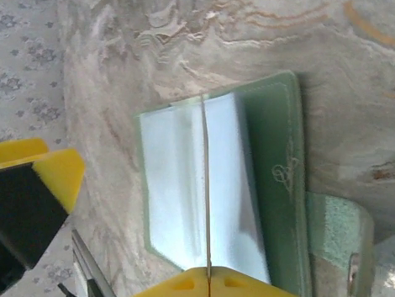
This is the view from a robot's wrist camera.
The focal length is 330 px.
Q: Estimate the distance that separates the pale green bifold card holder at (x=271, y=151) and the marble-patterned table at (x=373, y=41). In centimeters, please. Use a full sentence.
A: The real-world distance between the pale green bifold card holder at (x=271, y=151) and the marble-patterned table at (x=373, y=41) is approximately 5.3 centimeters.
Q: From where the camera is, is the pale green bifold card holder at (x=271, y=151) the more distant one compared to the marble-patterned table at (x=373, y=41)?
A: Yes
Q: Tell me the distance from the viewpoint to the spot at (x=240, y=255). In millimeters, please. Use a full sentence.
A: The z-distance from the camera to the spot at (x=240, y=255) is 145 millimeters.
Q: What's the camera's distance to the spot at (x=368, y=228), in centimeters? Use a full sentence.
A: The spot at (x=368, y=228) sits 9.2 centimeters from the camera.
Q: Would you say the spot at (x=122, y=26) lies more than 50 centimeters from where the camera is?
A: No
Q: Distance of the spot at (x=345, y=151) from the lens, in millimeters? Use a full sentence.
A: The spot at (x=345, y=151) has a depth from the camera of 99 millimeters.
